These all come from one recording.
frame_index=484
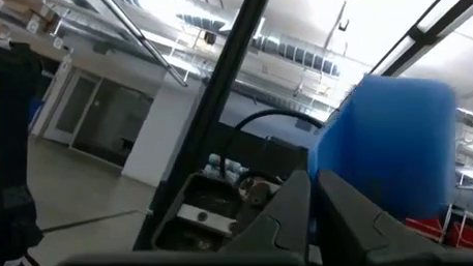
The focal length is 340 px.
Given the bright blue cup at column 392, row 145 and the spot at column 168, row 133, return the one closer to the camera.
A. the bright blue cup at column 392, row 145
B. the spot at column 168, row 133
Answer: A.
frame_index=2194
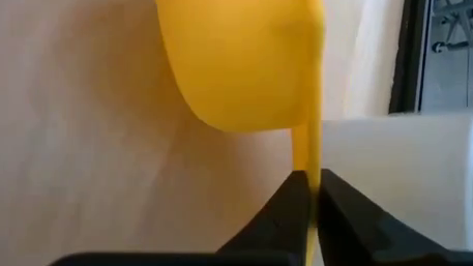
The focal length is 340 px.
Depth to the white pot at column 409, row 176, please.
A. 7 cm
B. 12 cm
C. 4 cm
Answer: B.
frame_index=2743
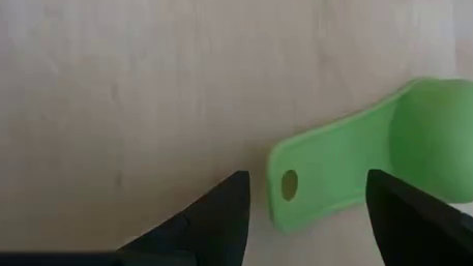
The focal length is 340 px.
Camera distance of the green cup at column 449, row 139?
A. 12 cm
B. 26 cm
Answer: A.
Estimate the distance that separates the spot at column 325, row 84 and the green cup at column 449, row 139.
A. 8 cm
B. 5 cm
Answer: B.
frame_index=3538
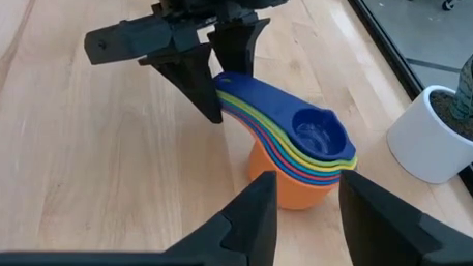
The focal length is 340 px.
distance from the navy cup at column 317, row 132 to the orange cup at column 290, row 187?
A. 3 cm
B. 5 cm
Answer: B.
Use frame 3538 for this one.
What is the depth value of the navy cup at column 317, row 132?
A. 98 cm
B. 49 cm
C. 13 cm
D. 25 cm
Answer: D.
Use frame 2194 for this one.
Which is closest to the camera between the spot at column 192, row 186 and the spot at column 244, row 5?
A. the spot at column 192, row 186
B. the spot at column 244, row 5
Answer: B.
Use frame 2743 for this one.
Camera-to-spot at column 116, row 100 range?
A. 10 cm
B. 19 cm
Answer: A.
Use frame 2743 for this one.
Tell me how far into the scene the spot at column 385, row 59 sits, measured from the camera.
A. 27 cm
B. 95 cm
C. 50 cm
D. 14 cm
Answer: D.
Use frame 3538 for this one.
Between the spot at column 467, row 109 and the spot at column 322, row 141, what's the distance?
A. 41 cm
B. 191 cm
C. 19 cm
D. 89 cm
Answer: C.
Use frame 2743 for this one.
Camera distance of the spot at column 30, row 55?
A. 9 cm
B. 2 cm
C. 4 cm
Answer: A.
